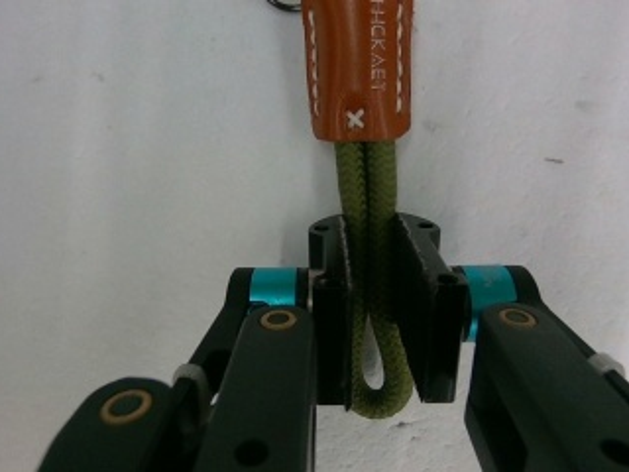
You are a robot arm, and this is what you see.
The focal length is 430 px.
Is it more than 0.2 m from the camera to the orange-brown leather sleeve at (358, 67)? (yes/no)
No.
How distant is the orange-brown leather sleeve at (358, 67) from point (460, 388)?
0.084 m.
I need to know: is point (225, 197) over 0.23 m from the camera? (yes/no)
No.
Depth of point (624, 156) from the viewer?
0.104 m.
